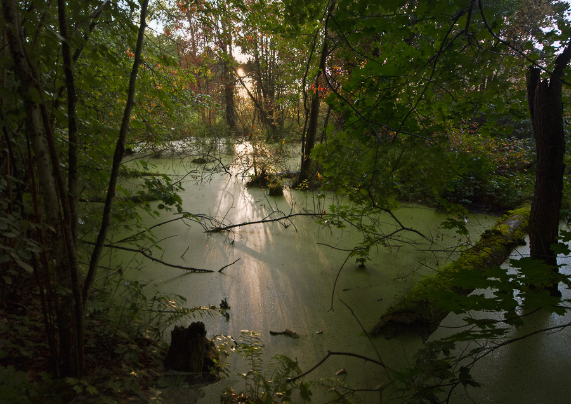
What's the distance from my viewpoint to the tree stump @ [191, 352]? 263 cm
